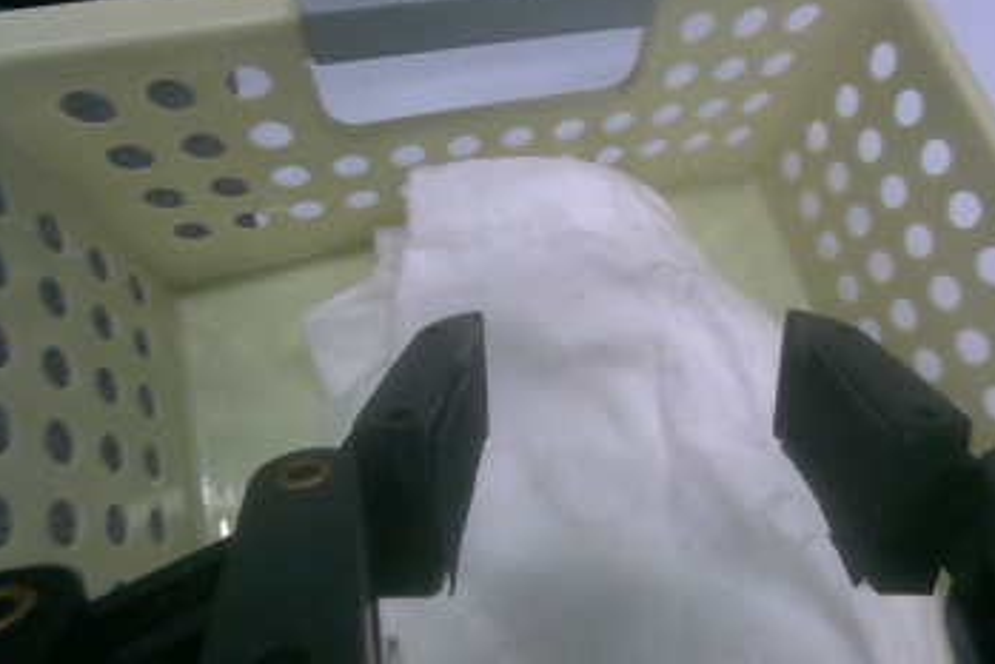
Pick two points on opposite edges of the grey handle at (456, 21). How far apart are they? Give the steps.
Physical size ≈ 7.7 cm
Edges: (303, 21), (648, 21)
Apparent size = 648 − 303 = 345 px
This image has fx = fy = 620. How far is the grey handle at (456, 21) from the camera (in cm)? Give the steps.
Distance from the camera = focal length × physical size ÷ apparent size = 620 × 7.7 ÷ 345 = 13.8 cm
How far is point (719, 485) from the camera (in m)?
0.141
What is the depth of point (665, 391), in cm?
15.1
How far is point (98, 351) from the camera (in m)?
0.134
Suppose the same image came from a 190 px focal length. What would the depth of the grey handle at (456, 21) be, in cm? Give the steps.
Distance from the camera = focal length × physical size ÷ apparent size = 190 × 7.7 ÷ 345 = 4.2 cm
